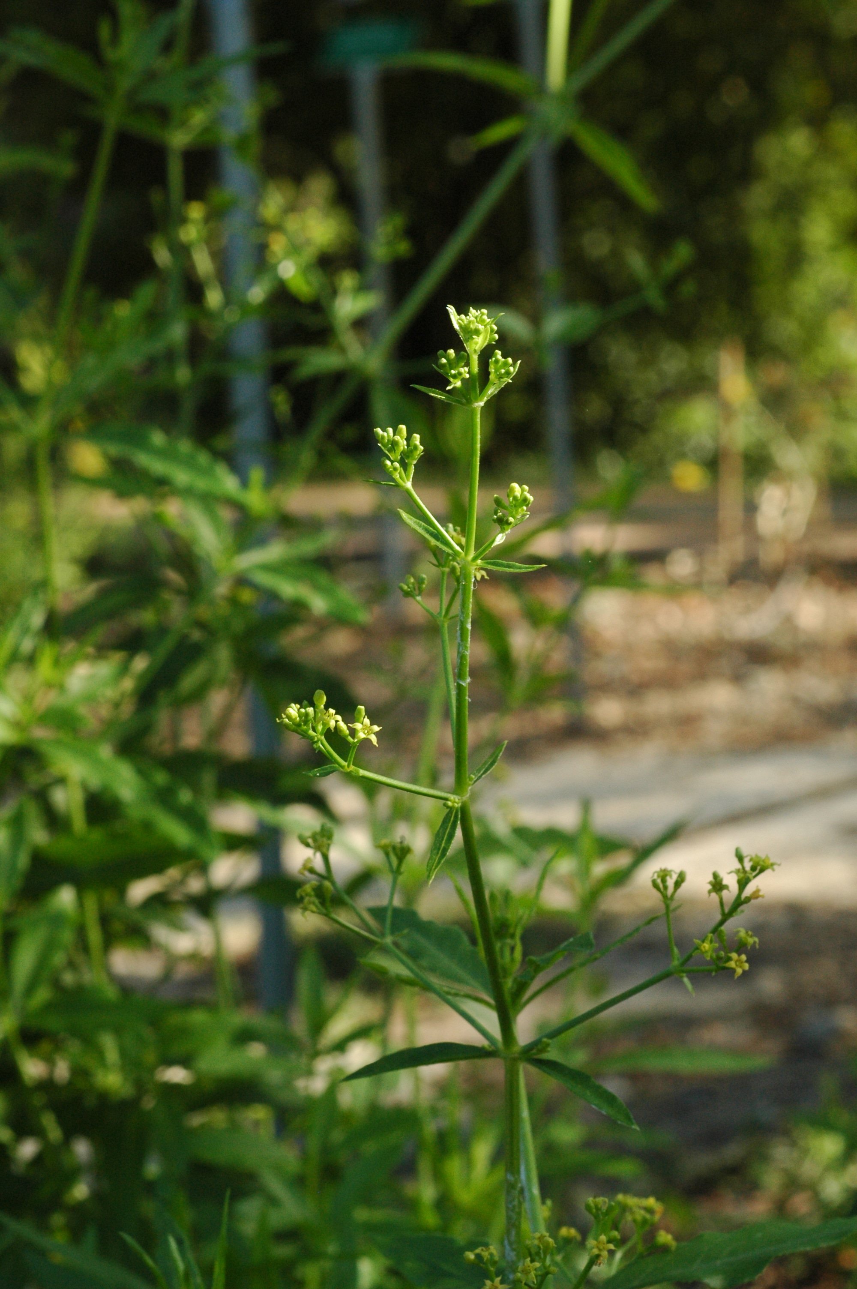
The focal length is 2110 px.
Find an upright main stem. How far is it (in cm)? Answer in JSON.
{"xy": [474, 878], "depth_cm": 57.2}
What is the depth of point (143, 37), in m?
0.95
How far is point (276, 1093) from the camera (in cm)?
100.0
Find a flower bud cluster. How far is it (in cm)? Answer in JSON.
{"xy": [326, 720], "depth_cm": 54.1}
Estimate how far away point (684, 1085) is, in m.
1.66
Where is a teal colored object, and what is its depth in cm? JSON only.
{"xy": [369, 41], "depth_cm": 209.1}
